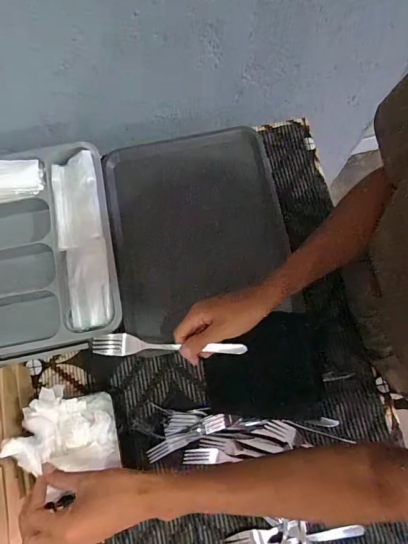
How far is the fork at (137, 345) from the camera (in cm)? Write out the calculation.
Opposite edges: (90, 345), (244, 345)
True size ≈ 19.9 cm
Size in pixels = 244 - 90 = 154 px
Focal length ≈ 380 px
Depth = focal length * true size / size in pixels = 380 * 19.9 / 154 = 49.1 cm
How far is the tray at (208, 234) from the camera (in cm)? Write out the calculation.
Opposite edges: (136, 145), (172, 340)
True size ≈ 33.7 cm
Size in pixels = sqrt((172 - 136)^2 + (340 - 145)^2) = 198 px
Depth = focal length * true size / size in pixels = 380 * 33.7 / 198 = 64.7 cm
